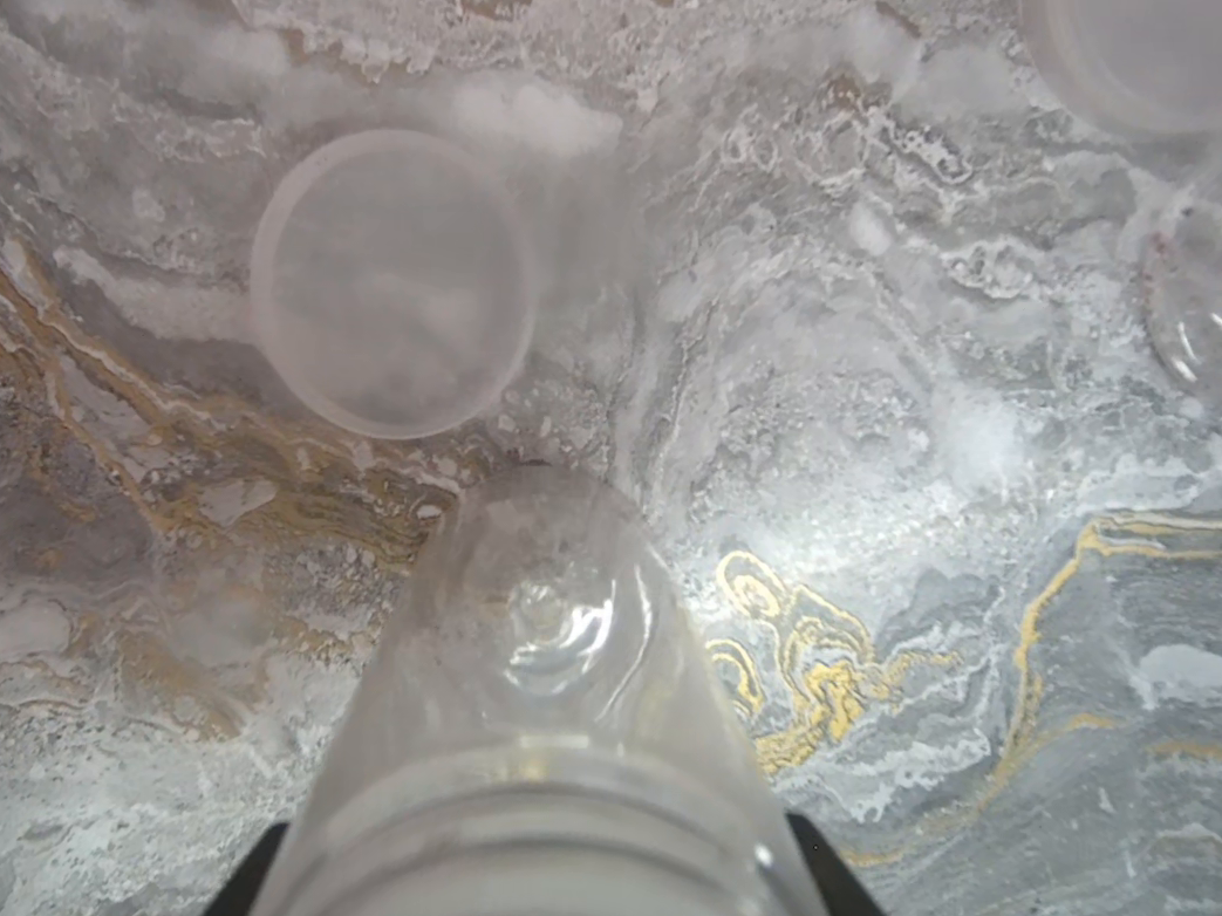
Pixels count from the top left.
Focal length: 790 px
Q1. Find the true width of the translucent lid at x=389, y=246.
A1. ~5.7 cm

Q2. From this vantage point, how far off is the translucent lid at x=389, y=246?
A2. ~16.0 cm

